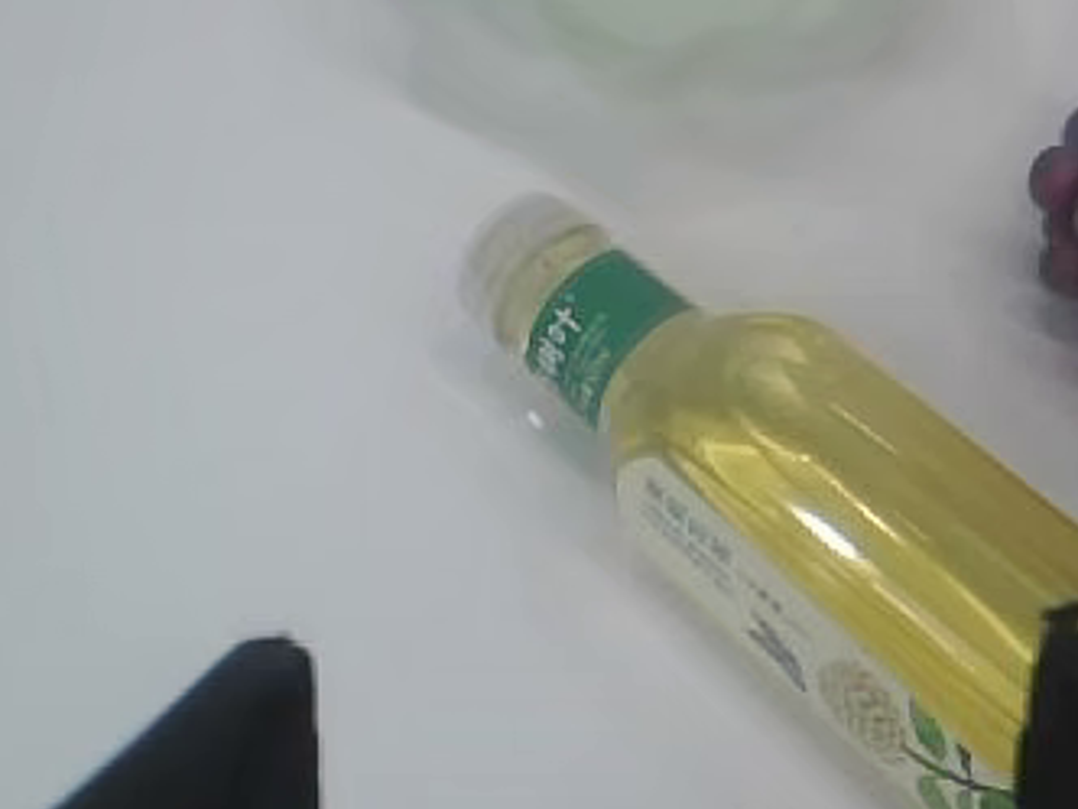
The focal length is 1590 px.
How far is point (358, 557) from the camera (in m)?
0.40
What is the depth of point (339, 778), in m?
0.37
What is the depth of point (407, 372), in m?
0.44
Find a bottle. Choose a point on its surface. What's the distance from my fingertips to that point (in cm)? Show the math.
Where the fingertips would meet: at (668, 748), depth ≈ 12.0 cm
Bottle: at (826, 518), depth ≈ 34.7 cm
Forward = object depth − fingertip depth = 34.7 − 12.0 = 22.7 cm
Right of the fingertips ≈ 3.9 cm
Down from the fingertips ≈ 1.0 cm
Straight-line distance = √(forward² + right² + down²) = √(22.7² + 3.9² + 1.0²) = 23.1 cm
